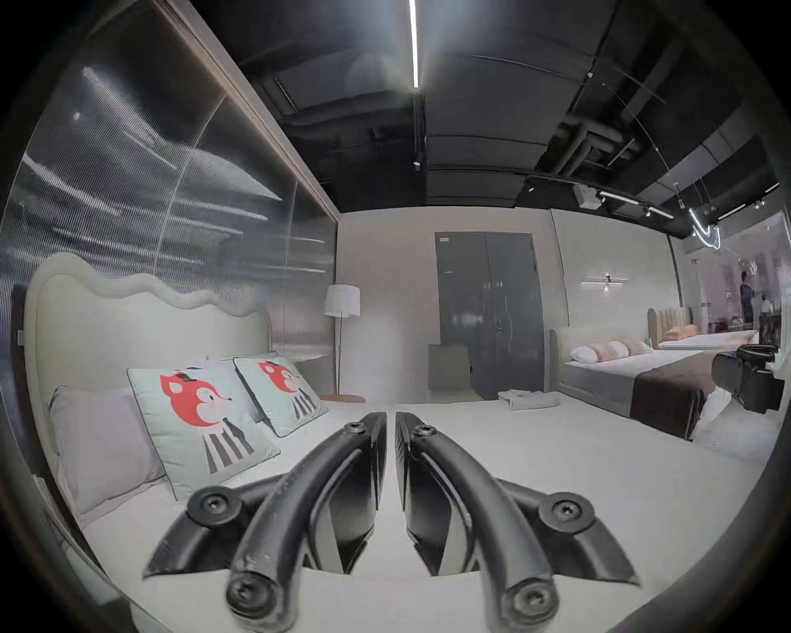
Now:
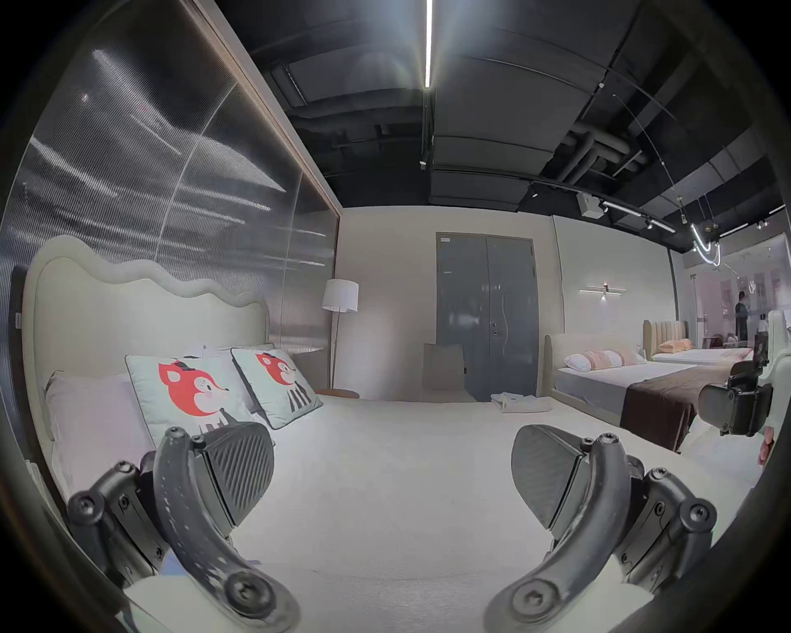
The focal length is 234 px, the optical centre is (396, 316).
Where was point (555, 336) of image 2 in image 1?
[560, 330]
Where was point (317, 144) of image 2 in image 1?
[310, 151]
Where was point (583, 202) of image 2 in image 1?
[580, 193]
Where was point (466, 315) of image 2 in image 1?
[469, 313]
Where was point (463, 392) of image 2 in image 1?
[470, 392]
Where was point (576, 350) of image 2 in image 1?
[581, 342]
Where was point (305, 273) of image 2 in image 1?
[306, 280]
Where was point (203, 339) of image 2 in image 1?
[205, 350]
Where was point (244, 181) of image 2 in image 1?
[239, 192]
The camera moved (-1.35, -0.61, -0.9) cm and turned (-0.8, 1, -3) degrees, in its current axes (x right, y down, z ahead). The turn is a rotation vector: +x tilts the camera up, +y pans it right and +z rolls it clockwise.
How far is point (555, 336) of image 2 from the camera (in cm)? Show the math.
Match in image 1: (560, 330)
Lens distortion: too large to triangulate
Depth ≈ 267.4 cm
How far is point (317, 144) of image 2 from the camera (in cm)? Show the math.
Match in image 1: (310, 151)
Lens distortion: too large to triangulate
Depth ≈ 282.5 cm
